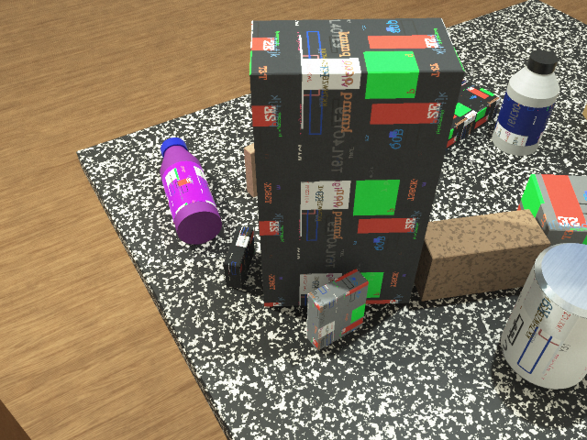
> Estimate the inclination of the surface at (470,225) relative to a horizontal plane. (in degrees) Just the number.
0
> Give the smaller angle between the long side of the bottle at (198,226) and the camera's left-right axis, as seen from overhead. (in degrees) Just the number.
71
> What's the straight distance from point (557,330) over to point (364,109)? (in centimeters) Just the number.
22.3
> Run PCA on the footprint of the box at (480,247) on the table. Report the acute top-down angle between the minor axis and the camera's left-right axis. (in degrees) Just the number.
80
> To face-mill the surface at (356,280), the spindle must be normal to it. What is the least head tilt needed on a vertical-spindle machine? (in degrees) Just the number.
0
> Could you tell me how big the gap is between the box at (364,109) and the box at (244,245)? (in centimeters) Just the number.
1.0
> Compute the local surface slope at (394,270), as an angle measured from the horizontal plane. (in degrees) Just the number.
90
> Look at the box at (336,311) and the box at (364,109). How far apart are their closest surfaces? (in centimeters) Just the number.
0.9
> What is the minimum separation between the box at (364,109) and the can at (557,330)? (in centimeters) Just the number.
8.6
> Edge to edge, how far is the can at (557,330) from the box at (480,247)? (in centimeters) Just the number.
3.5
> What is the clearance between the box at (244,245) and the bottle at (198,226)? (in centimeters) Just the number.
2.3
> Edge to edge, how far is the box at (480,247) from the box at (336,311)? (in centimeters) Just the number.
6.5
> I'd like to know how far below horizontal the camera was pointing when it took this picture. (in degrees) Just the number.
46
